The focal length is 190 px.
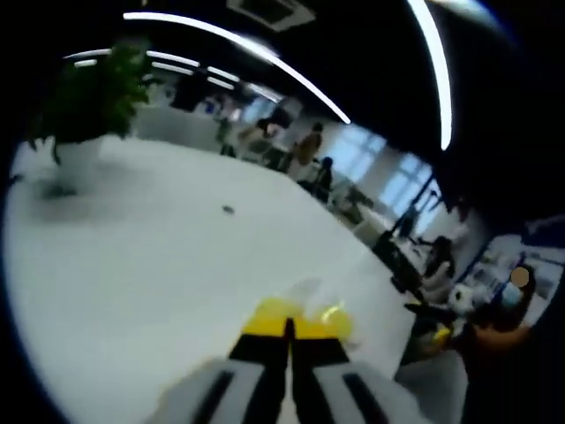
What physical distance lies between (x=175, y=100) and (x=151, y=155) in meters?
1.97

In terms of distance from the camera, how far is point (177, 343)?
16.9cm

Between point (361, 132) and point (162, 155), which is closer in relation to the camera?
point (162, 155)

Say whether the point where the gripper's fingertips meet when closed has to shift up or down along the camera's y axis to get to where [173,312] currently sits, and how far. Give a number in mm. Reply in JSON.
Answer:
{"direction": "down", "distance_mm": 65}

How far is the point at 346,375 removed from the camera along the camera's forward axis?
4.8 cm

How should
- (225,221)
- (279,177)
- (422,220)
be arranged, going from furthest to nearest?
(422,220) → (279,177) → (225,221)

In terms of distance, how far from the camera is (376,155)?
405.0 centimetres

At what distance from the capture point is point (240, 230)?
0.45 metres

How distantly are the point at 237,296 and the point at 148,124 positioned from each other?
1037mm

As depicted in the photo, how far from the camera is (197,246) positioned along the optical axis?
327mm

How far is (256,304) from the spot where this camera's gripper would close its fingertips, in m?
0.20

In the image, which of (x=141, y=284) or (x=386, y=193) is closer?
(x=141, y=284)

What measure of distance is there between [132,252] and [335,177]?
489.6 centimetres

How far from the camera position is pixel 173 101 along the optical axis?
1.57 m

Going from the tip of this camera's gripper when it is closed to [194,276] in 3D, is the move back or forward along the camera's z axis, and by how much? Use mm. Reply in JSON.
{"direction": "forward", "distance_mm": 147}

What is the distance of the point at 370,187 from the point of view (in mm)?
4163

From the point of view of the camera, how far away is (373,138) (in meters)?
4.05

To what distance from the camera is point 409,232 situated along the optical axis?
3.180 ft

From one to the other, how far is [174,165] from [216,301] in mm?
519

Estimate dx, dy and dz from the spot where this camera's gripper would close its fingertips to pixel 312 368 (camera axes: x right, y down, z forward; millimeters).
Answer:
(11, 1, -71)

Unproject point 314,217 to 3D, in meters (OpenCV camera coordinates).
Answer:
(0.109, -0.048, 0.824)

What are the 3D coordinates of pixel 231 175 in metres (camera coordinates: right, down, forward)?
(-0.244, -0.221, 0.723)

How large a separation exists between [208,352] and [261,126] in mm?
2691

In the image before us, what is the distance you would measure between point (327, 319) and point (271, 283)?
0.436 feet

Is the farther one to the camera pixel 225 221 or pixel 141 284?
pixel 225 221

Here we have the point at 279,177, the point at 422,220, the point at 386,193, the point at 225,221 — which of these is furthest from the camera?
the point at 386,193

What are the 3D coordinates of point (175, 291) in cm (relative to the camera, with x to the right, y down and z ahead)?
(-17.3, 9.4, 22.8)
